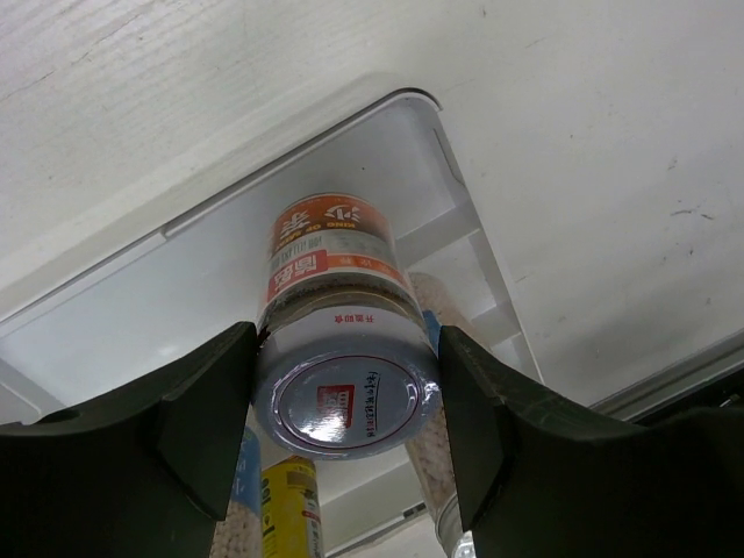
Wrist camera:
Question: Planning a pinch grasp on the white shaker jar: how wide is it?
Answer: 5.4 centimeters

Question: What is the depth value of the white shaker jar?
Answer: 12.8 centimeters

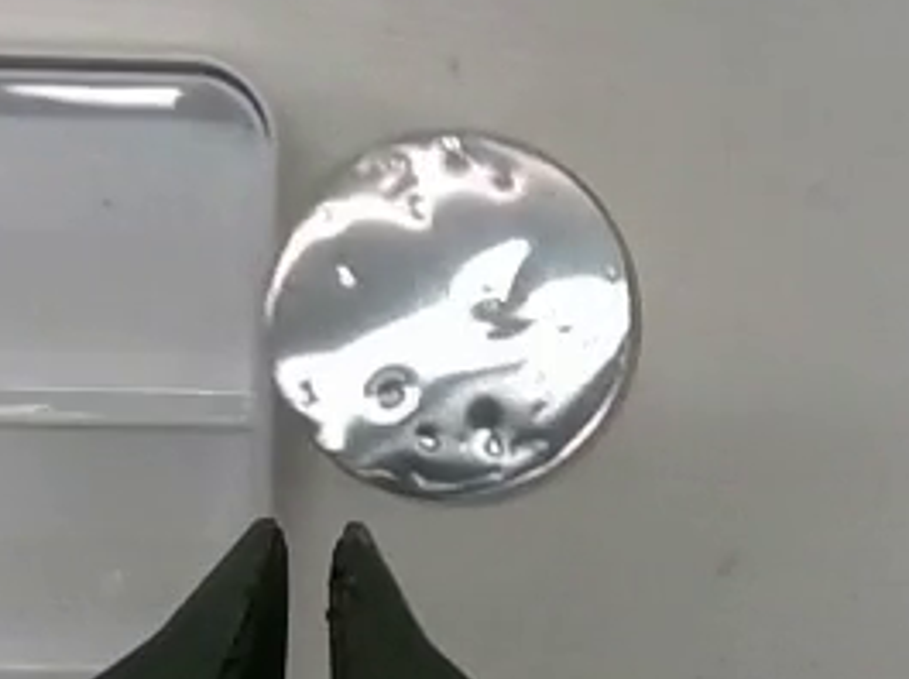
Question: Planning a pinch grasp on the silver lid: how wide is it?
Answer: 9.8 centimeters

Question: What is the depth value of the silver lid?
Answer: 35.5 centimeters

